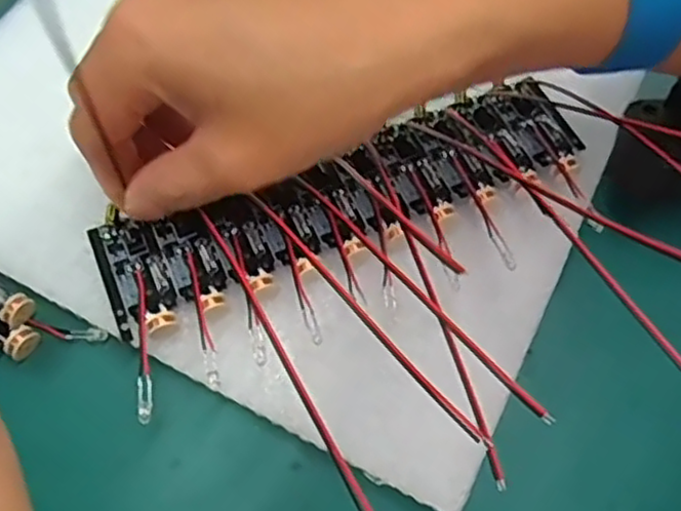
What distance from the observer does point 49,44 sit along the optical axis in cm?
26.0

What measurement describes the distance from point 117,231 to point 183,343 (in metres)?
0.043

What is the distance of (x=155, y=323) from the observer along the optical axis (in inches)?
8.21

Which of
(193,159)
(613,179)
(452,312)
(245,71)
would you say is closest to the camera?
(245,71)

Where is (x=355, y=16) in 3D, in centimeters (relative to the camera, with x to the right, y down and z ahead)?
(0.4, -5.8, 17.3)

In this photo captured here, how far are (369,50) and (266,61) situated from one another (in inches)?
0.99

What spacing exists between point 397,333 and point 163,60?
0.345 feet

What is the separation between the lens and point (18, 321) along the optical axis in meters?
0.216

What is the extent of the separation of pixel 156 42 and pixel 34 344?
0.105 m

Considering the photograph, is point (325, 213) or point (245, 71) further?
point (325, 213)

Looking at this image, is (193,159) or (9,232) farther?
(9,232)

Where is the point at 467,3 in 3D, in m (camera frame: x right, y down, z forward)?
(0.030, -0.061, 0.170)

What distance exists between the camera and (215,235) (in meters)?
0.226

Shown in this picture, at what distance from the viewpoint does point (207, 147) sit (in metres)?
0.185

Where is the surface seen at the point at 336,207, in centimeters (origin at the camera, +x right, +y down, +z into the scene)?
(-0.1, -1.6, 23.3)

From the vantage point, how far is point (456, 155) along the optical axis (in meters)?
0.241

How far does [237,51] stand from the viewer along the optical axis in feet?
0.552

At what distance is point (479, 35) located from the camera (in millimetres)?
171

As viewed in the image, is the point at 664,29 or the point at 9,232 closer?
the point at 664,29

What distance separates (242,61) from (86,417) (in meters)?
0.118

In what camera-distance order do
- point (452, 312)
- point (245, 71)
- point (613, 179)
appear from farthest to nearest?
point (613, 179) > point (452, 312) > point (245, 71)

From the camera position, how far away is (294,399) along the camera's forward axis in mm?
208

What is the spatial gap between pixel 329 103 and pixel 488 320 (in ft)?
0.297
